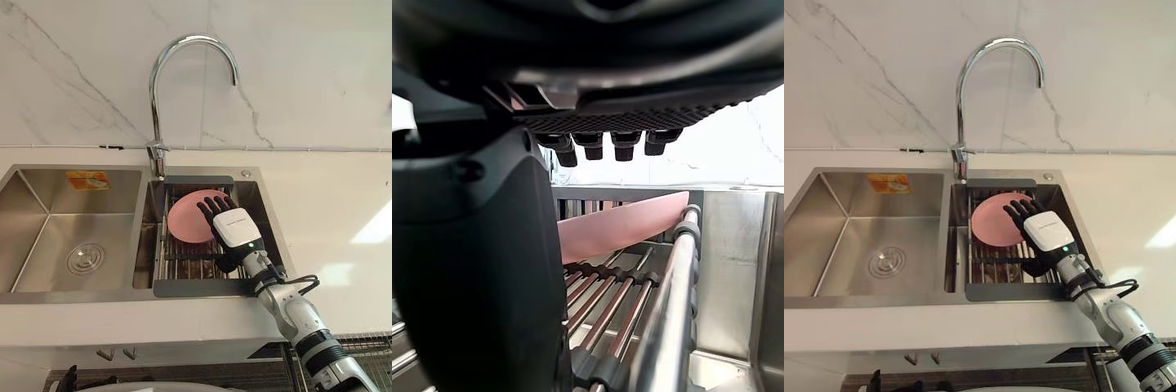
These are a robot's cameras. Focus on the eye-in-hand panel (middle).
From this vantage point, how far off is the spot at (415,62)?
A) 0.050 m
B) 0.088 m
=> A
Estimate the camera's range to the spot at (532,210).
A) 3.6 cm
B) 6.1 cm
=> B
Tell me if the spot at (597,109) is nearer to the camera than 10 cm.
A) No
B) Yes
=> B
